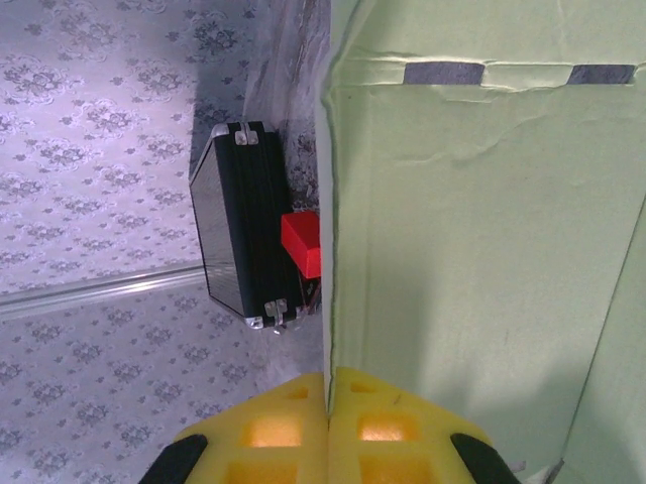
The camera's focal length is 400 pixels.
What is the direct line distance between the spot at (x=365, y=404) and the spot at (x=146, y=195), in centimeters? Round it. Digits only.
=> 65
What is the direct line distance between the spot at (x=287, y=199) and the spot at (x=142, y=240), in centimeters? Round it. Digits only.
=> 46
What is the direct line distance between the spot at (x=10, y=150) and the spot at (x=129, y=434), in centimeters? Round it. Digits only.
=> 51
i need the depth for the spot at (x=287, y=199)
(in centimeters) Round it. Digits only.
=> 41
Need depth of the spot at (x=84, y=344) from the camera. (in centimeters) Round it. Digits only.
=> 76
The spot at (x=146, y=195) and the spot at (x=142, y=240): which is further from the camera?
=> spot at (x=142, y=240)
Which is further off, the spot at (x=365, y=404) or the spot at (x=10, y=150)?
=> spot at (x=10, y=150)
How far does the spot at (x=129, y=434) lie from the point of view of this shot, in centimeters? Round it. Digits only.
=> 71
